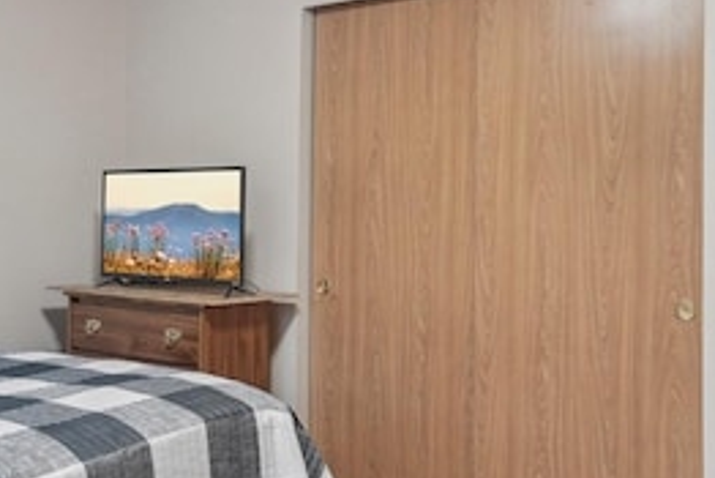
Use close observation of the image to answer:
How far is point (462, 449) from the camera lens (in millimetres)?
2971

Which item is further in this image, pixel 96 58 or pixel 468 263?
pixel 96 58

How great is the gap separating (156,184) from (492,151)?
1.31 meters

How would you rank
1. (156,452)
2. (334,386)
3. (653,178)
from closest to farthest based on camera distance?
1. (156,452)
2. (653,178)
3. (334,386)

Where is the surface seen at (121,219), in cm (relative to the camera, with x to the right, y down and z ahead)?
(-95, -7, 336)

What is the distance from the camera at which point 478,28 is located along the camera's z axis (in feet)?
9.68

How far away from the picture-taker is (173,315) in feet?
9.98

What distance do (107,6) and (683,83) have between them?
96.0 inches

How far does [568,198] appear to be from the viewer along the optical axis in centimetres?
275

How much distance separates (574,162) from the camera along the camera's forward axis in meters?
2.74

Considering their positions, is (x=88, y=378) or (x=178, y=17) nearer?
(x=88, y=378)

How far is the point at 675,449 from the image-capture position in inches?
101

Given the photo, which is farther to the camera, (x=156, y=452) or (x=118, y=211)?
(x=118, y=211)

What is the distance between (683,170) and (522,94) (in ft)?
1.90

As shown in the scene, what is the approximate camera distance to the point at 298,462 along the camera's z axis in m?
1.67

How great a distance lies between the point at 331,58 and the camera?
3329 mm

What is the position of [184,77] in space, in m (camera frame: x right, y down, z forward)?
(-0.75, -0.69, 3.63)

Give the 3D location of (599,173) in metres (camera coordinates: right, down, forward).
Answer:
(0.75, -0.20, 2.70)

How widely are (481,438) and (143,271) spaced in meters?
1.44

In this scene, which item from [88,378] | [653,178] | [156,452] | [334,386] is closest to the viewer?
[156,452]

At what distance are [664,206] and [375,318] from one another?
3.66 ft

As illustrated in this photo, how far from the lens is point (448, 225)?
302 centimetres

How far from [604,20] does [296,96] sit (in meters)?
1.20
